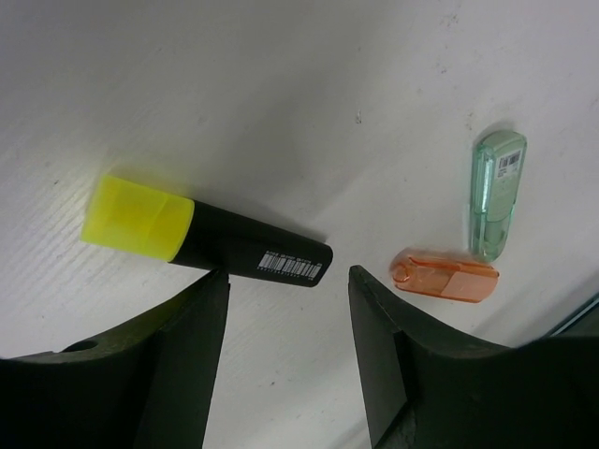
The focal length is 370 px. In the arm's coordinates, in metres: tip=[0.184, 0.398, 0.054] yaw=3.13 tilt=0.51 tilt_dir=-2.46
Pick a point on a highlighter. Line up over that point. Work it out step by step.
Highlighter: at (132, 217)
Where the gripper would land: (273, 251)
Error right in the picture ≈ -0.051 m
Error up in the picture ≈ 0.030 m
Picture right, in the arm's axes = (cos(yaw), sin(yaw)) = (cos(3.13), sin(3.13)) = (-1.000, 0.012)
Picture up, in the arm's axes = (-sin(yaw), cos(yaw)) = (-0.012, -1.000)
Move = error right · picture right + error up · picture up = -0.051 · (-1.000, 0.012) + 0.030 · (-0.012, -1.000) = (0.051, -0.031) m
New position = tip + move = (0.184, 0.398) + (0.051, -0.031) = (0.235, 0.367) m
Distance to move = √(0.051² + (-0.031)²) = 0.060 m
Lined up before the move (within 0.02 m)? 0.060 ≥ 0.02, so no
